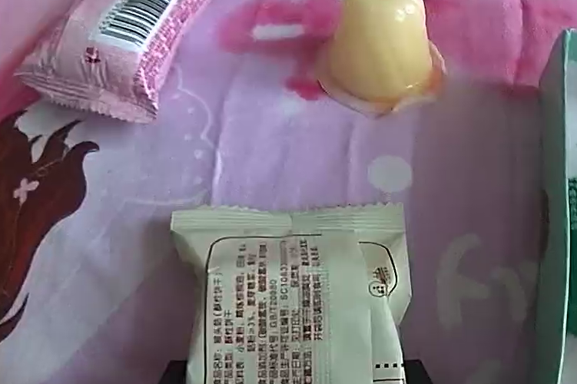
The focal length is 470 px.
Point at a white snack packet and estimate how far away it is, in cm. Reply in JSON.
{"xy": [293, 306], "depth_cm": 10.9}
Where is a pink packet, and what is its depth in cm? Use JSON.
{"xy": [134, 23], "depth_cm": 14.3}
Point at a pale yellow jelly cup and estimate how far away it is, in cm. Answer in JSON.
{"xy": [379, 46], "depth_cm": 13.6}
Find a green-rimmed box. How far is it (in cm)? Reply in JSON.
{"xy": [555, 245], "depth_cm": 10.8}
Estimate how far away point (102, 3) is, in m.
0.14
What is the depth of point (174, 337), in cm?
12.8
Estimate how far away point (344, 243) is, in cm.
11.7
